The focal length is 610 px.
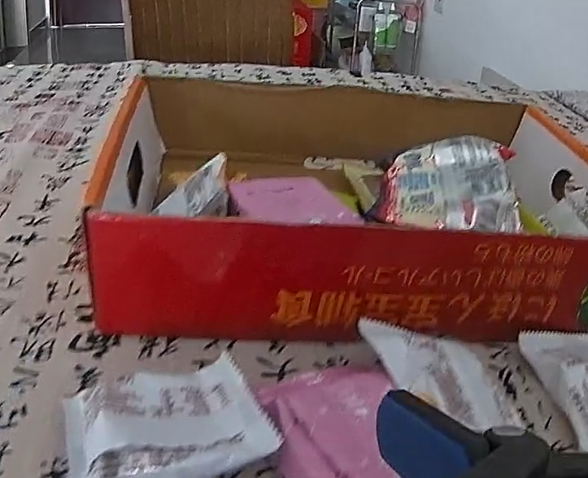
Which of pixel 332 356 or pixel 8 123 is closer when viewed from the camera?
pixel 332 356

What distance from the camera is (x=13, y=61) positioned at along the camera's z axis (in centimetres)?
325.3

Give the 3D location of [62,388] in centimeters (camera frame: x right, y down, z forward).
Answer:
(-10.2, 6.7, 25.1)

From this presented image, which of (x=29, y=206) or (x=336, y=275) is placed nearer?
(x=336, y=275)

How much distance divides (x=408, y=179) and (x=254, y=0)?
1020 millimetres

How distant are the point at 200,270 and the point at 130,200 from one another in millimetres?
87

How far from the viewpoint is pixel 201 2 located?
1.202 meters

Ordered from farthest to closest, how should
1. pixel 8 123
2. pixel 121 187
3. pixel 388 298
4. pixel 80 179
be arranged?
pixel 8 123 > pixel 80 179 > pixel 121 187 > pixel 388 298

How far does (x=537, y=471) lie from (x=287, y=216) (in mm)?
240

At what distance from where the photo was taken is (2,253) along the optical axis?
0.336 m

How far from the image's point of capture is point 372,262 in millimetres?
276

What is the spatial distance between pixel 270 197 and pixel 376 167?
0.181 m

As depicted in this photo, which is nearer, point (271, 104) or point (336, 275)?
point (336, 275)

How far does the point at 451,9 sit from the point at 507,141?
5.159ft

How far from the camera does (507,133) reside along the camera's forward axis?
0.496 metres

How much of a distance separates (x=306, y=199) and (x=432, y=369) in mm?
133

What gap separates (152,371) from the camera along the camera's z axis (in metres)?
0.270

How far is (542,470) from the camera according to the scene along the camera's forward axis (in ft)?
0.288

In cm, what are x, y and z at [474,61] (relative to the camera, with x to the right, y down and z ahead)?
(56.5, -53.4, 175.1)

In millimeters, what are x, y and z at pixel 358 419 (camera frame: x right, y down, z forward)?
(27, 70, 231)

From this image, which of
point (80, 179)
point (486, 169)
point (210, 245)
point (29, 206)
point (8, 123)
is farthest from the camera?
point (8, 123)

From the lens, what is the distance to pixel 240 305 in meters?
0.283

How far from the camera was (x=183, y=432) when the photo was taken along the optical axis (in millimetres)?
219
